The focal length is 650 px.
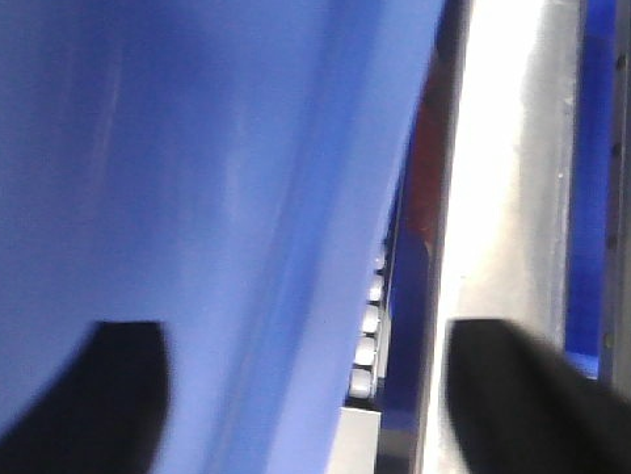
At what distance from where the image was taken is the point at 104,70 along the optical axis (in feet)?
0.675

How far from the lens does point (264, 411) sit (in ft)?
0.649

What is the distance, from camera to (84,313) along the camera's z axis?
0.678ft

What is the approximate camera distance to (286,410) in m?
0.187

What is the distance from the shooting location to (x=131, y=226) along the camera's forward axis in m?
0.207

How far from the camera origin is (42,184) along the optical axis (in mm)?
203

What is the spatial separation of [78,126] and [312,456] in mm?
122

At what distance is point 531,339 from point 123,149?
0.146 metres

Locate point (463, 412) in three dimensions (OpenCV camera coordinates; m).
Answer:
(0.022, 0.026, 0.101)

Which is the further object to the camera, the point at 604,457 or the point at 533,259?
the point at 533,259

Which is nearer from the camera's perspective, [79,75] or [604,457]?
[604,457]

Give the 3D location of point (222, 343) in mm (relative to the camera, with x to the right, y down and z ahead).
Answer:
(-30, 34, 210)

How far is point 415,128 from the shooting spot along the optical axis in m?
0.210

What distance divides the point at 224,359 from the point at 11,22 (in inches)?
4.99

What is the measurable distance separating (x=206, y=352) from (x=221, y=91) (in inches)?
3.33

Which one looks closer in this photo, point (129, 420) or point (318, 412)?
point (129, 420)

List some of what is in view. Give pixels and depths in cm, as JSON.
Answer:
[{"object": "bright steel strip", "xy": [512, 155], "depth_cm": 21.6}, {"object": "tray wall", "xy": [146, 155], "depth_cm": 20.7}]

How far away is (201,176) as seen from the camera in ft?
0.687
